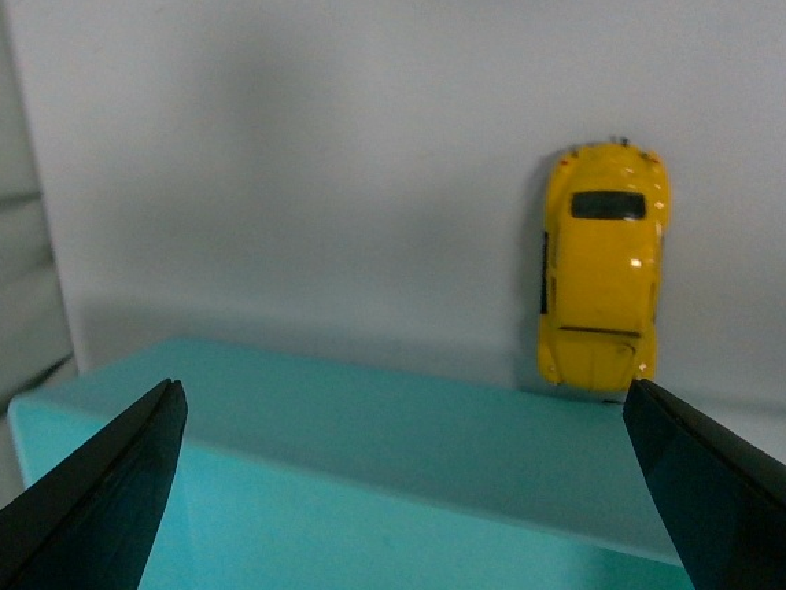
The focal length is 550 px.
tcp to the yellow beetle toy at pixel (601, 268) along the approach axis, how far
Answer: Around 9.4 centimeters.
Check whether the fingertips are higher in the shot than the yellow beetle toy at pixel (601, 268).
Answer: No.
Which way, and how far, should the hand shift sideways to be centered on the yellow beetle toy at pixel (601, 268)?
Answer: Right by 8.4 centimeters.
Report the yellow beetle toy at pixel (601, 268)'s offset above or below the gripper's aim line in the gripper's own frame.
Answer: Down by 3.0 centimeters.
